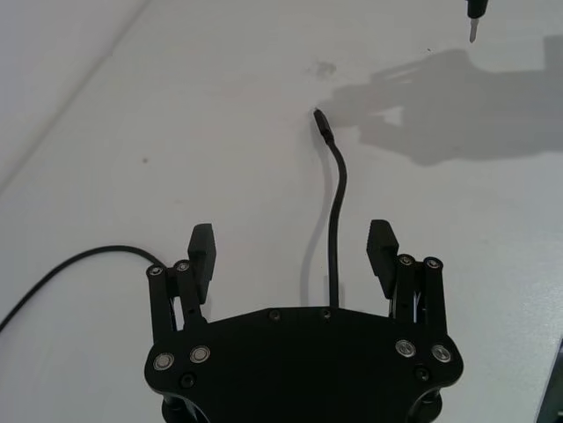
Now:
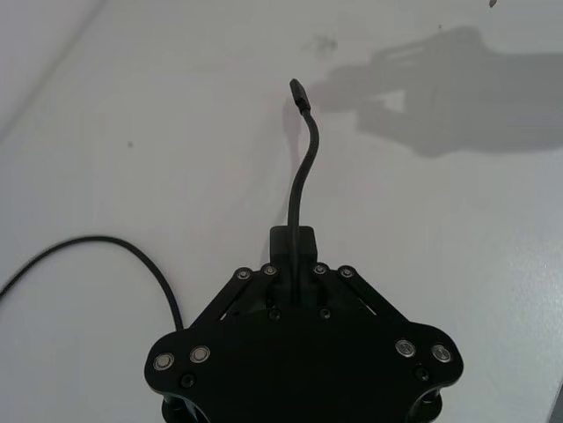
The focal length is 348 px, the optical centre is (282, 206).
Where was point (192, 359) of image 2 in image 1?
on the gripper
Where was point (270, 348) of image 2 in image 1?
on the gripper
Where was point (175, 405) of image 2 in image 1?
on the gripper
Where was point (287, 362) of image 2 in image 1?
on the gripper
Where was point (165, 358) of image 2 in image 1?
on the gripper
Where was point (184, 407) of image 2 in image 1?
on the gripper
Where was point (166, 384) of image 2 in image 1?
on the gripper
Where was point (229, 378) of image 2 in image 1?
on the gripper
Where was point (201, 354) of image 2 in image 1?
on the gripper
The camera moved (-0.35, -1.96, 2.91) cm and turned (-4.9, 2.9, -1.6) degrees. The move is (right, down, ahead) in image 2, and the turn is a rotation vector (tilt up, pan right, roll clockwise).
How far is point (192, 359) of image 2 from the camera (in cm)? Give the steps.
Match in image 1: it moves with the camera, so can't triangulate
Depth ≈ 9.5 cm
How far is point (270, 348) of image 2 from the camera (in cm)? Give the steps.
Match in image 1: it moves with the camera, so can't triangulate
Depth ≈ 9.8 cm
